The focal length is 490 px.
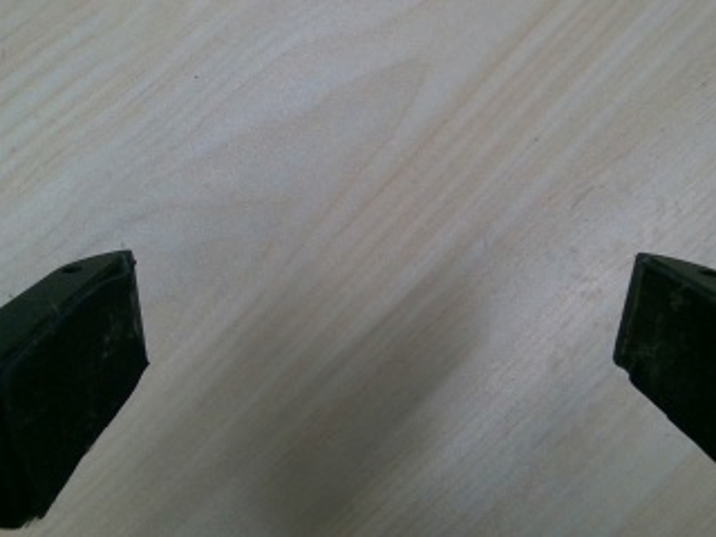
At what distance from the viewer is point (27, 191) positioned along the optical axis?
4.95 inches

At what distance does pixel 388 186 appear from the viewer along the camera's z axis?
134 mm

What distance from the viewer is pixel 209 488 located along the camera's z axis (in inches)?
4.92

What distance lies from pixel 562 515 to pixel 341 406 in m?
0.067

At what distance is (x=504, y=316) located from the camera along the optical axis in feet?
0.442

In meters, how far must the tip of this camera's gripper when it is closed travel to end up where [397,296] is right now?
0.020

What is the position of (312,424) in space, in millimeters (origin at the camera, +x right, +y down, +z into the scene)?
(-12, 41, 128)

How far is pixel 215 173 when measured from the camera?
0.130 metres

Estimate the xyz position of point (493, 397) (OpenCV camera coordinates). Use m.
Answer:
(0.037, 0.035, 0.133)

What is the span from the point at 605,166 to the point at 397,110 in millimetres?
62

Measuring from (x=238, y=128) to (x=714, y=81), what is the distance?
0.140 meters

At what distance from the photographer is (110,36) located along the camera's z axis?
5.14 inches

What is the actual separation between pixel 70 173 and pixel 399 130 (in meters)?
0.090

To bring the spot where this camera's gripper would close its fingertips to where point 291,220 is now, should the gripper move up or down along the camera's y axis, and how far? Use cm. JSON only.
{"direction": "up", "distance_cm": 2.0}

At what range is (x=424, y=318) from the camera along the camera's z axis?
0.133m

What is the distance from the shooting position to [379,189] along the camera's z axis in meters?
0.134

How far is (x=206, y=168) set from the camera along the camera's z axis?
0.428 ft

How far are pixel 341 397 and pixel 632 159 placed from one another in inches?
4.21

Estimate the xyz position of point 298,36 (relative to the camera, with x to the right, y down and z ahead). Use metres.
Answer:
(-0.017, -0.065, 0.135)

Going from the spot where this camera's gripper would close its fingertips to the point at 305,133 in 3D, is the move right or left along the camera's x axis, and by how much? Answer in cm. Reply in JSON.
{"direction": "left", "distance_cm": 2.2}

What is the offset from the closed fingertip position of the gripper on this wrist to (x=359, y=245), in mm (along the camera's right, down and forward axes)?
(-7, -13, 20)

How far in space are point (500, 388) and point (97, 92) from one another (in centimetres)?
13.6
